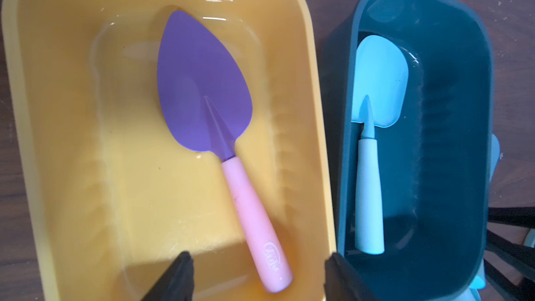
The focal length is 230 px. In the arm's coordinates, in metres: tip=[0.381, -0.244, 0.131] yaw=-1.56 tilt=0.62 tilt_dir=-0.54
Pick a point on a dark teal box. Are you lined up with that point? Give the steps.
Dark teal box: at (486, 83)
Spot straight below the gripper: (213, 188)
Error right in the picture ≈ 0.244 m
Error up in the picture ≈ 0.088 m
Picture right, in the arm's axes = (cos(yaw), sin(yaw)) = (cos(-1.56), sin(-1.56)) = (0.011, -1.000)
Picture up, in the arm's axes = (-sin(yaw), cos(yaw)) = (1.000, 0.011)
Move = error right × picture right + error up × picture up = 0.244 × (0.011, -1.000) + 0.088 × (1.000, 0.011) = (0.091, -0.243) m
Goal = tip + move = (0.381, -0.244) + (0.091, -0.243) = (0.472, -0.487) m
Length of the move = √(0.091² + (-0.243)²) = 0.259 m
Lined up (within 0.02 m)? 0.259 ≥ 0.02, so no
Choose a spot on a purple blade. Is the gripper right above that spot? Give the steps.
Purple blade: at (203, 83)
Spot straight below the gripper: (213, 188)
Error right in the picture ≈ -0.011 m
Error up in the picture ≈ 0.082 m
Picture right, in the arm's axes = (cos(yaw), sin(yaw)) = (cos(-1.56), sin(-1.56)) = (0.011, -1.000)
Picture up, in the arm's axes = (-sin(yaw), cos(yaw)) = (1.000, 0.011)
Move = error right × picture right + error up × picture up = -0.011 × (0.011, -1.000) + 0.082 × (1.000, 0.011) = (0.082, 0.012) m
Goal = tip + move = (0.381, -0.244) + (0.082, 0.012) = (0.463, -0.232) m
Length of the move = √(0.082² + 0.012²) = 0.083 m
Lined up (within 0.02 m)? 0.083 ≥ 0.02, so no
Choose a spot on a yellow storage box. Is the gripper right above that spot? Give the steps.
Yellow storage box: at (14, 48)
Spot straight below the gripper: (213, 188)
Error right in the picture ≈ -0.103 m
Error up in the picture ≈ 0.082 m
Picture right, in the arm's axes = (cos(yaw), sin(yaw)) = (cos(-1.56), sin(-1.56)) = (0.011, -1.000)
Picture up, in the arm's axes = (-sin(yaw), cos(yaw)) = (1.000, 0.011)
Move = error right × picture right + error up × picture up = -0.103 × (0.011, -1.000) + 0.082 × (1.000, 0.011) = (0.081, 0.104) m
Goal = tip + move = (0.381, -0.244) + (0.081, 0.104) = (0.462, -0.140) m
Length of the move = √(0.081² + 0.104²) = 0.132 m
Lined up (within 0.02 m)? 0.132 ≥ 0.02, so no
